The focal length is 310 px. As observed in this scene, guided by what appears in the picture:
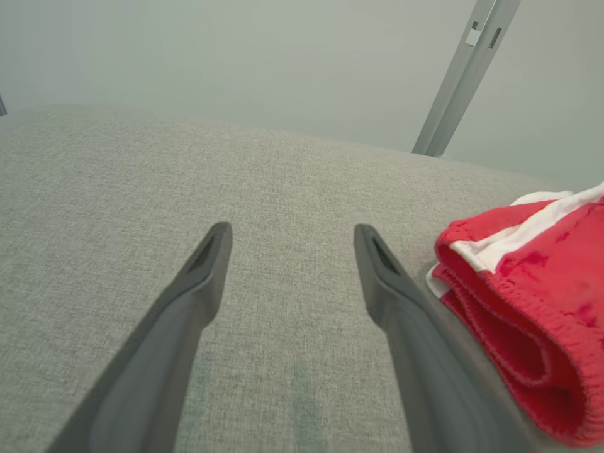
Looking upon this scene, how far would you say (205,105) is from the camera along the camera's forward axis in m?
0.642

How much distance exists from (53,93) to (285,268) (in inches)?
30.90

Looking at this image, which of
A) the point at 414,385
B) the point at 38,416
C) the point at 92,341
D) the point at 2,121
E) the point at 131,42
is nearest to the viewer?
the point at 414,385

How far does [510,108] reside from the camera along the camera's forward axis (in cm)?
62.8

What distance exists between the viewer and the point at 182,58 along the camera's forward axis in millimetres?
582

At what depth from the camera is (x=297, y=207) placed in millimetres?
243

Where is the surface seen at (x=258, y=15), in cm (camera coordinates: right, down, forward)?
(-7.8, -38.7, 53.1)

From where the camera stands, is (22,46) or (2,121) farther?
(22,46)

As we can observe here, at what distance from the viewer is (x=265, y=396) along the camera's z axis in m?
0.141

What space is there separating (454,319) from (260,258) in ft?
0.406

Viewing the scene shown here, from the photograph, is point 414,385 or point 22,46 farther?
point 22,46

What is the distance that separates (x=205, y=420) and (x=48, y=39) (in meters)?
0.803

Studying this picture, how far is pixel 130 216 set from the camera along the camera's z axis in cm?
20.6

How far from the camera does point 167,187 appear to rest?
0.774 feet

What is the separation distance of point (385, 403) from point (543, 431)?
0.076 meters

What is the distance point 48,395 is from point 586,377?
22.2 centimetres

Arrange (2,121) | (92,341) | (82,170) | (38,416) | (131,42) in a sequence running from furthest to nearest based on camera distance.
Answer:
(131,42)
(2,121)
(82,170)
(92,341)
(38,416)

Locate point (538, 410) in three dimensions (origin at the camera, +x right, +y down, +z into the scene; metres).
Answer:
(0.114, 0.089, 0.151)

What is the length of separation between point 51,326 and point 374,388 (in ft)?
0.536

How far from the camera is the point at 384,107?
0.631 m

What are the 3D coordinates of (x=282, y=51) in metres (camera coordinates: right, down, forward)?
(-0.036, -0.338, 0.569)

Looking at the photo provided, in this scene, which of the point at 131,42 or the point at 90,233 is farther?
the point at 131,42

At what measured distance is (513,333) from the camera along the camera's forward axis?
0.167m
